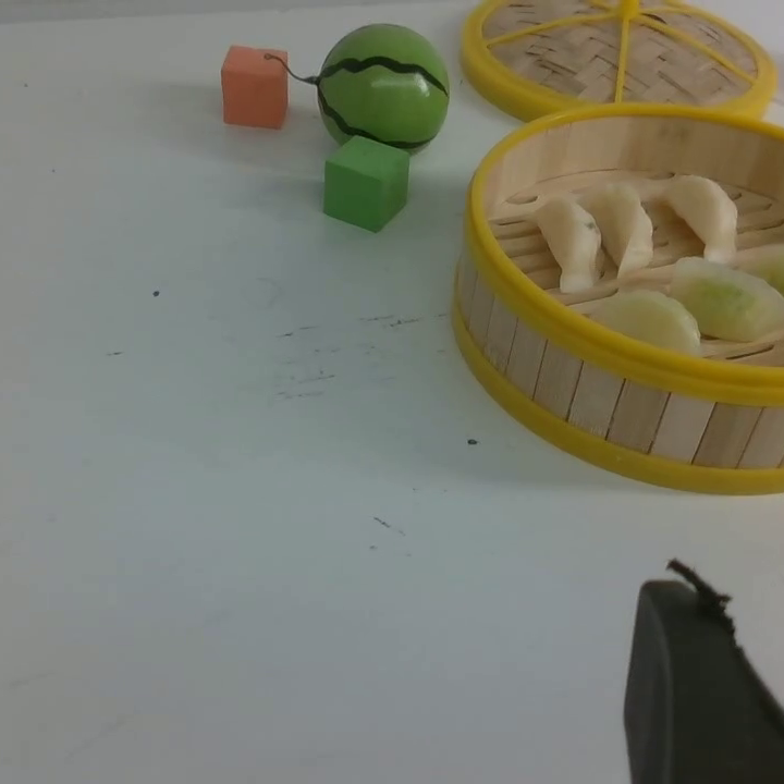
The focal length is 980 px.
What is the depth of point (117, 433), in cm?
41.7
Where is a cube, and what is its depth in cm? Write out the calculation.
Pixel: (365, 167)
Edges: (325, 170), (407, 197)
Size in pixels = √((407 - 325)² + (197 - 170)²) = 86 px
Physical size ≈ 4.8 cm
Distance = focal length · physical size / size in pixels = 980 · 4.8 / 86 = 54.7 cm
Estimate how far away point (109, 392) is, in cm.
43.4
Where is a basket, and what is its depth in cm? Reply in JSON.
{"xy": [752, 417], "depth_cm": 38.4}
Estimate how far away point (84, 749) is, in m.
0.316
